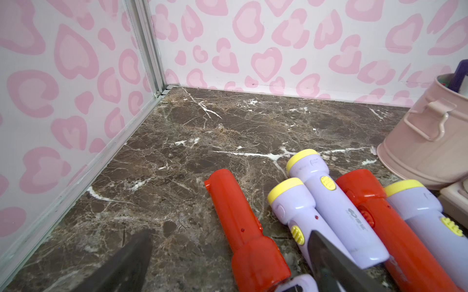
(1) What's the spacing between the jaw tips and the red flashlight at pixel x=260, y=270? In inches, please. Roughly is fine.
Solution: 2
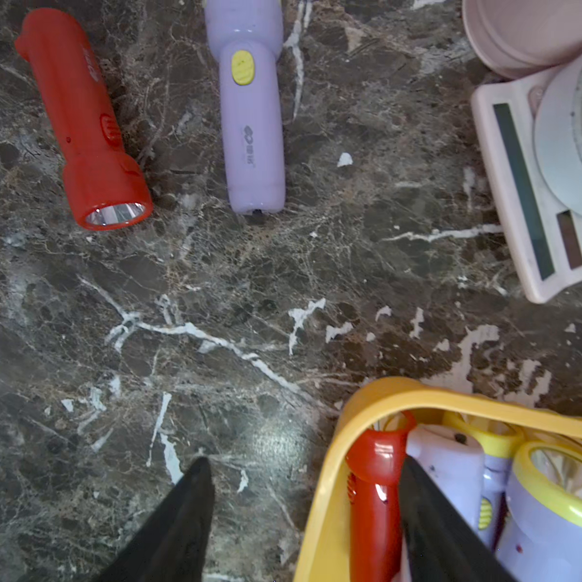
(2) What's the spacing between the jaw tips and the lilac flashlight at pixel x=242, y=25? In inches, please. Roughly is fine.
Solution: 8
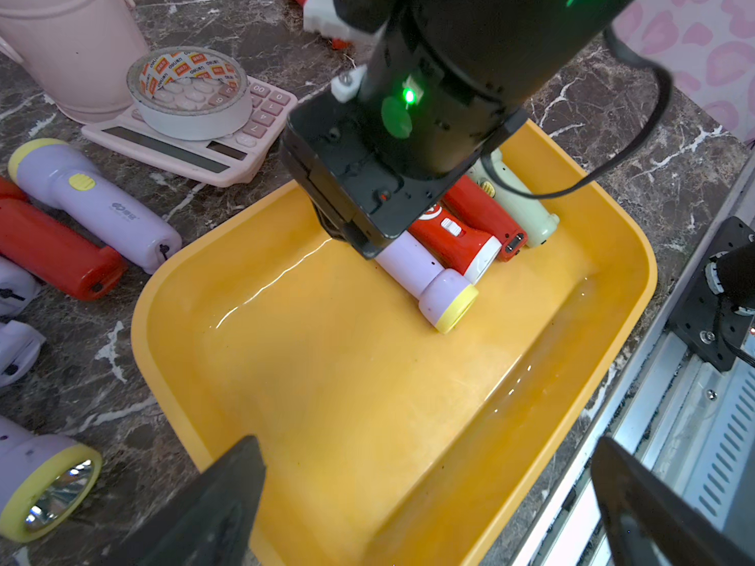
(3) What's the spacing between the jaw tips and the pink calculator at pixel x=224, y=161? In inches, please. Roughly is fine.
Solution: 12
